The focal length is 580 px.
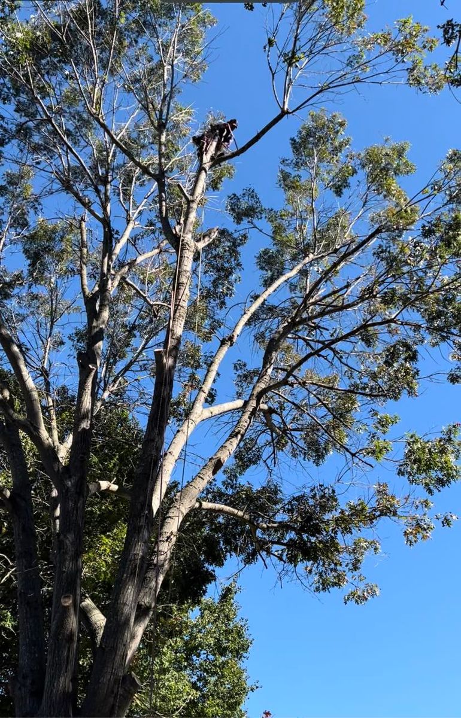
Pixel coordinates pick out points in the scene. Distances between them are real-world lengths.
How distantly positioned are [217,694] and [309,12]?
14550mm

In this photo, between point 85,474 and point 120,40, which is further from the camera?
point 120,40

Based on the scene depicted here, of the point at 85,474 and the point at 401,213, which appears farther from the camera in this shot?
the point at 401,213

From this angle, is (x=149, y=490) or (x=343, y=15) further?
(x=343, y=15)

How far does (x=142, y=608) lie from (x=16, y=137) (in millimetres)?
7391

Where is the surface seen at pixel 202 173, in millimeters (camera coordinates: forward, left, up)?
(6316, 301, 2008)

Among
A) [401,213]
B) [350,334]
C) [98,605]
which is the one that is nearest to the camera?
[350,334]

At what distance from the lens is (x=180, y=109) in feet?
30.9

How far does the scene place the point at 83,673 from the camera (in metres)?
9.23

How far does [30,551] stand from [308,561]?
326cm

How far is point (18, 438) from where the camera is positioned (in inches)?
201

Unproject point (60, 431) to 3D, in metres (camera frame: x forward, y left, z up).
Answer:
(9.71, 2.82, -1.21)

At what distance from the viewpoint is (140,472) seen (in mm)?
4383

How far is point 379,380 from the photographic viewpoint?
8.01m

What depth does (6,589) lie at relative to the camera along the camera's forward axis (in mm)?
8852

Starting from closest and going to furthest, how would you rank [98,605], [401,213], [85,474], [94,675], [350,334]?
1. [94,675]
2. [85,474]
3. [350,334]
4. [401,213]
5. [98,605]

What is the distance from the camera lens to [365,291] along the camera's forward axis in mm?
7488

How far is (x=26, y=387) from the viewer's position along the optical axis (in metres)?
5.27

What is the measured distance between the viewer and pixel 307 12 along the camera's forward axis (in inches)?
256

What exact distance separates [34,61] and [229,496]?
6.66 m

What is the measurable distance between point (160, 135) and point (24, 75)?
3119 millimetres

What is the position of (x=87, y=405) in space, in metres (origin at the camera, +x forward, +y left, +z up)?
(5.15, 1.26, -0.41)

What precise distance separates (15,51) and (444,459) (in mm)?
7673
